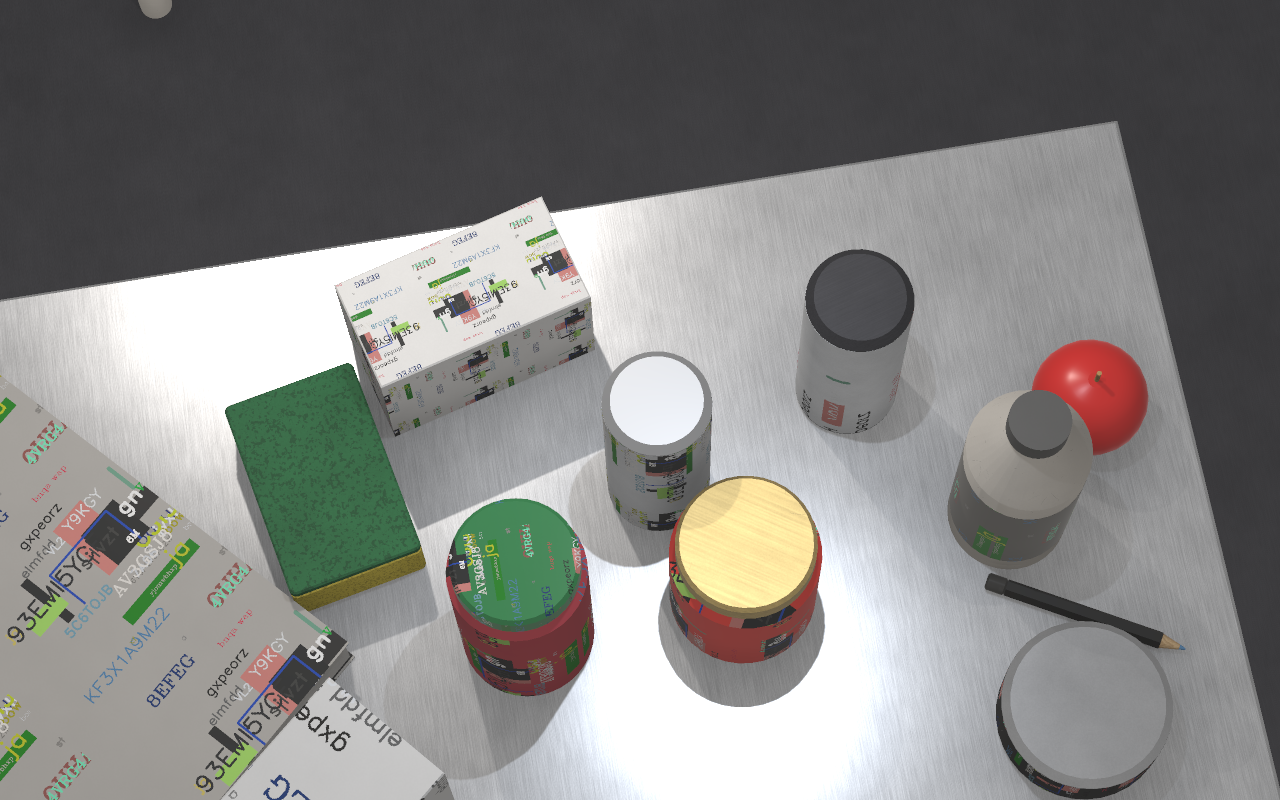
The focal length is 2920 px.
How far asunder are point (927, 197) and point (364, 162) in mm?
1043

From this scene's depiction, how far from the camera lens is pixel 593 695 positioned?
1.485m

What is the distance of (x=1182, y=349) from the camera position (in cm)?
246.8

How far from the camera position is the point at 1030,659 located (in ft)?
4.767

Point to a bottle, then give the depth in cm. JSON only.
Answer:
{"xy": [1019, 478], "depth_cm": 139.5}

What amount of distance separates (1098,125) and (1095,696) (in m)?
0.328

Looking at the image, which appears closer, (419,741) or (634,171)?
(419,741)

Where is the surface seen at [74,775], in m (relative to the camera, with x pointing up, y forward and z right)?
(-0.186, 1.446, -0.280)

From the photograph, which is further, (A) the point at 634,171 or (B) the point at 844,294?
(A) the point at 634,171

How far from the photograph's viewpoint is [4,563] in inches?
58.34

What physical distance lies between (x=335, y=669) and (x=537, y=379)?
7.39 inches

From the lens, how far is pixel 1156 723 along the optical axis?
4.729 feet

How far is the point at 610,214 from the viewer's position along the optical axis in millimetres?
1572

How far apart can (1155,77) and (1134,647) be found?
3.893ft

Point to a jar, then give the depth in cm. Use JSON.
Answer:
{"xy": [521, 596], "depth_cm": 136.0}

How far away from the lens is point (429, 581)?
1.506 metres

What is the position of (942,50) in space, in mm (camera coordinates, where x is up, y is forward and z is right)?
(306, 2562, 265)

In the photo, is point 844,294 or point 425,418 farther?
point 425,418

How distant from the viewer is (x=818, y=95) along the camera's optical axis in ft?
8.364
